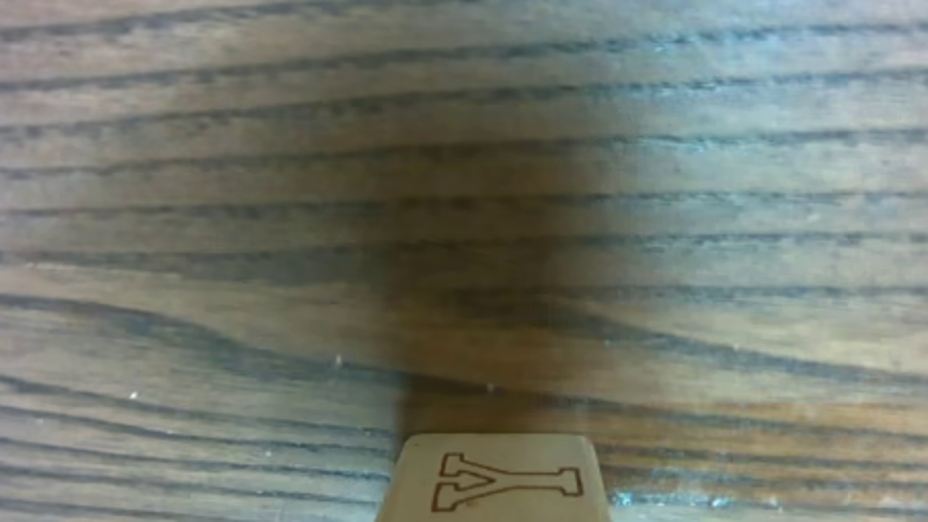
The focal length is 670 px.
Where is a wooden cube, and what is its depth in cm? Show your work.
Pixel: (493, 496)
Opposite edges: (385, 499), (604, 494)
Size in pixels = √((604 - 385)² + (499 - 494)²) = 219 px
Actual size ≈ 2.9 cm
Distance from the camera = focal length · actual size / size in pixels = 670 · 2.9 / 219 = 8.9 cm
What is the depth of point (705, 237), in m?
0.10
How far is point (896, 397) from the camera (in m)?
0.10
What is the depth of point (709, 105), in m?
0.09
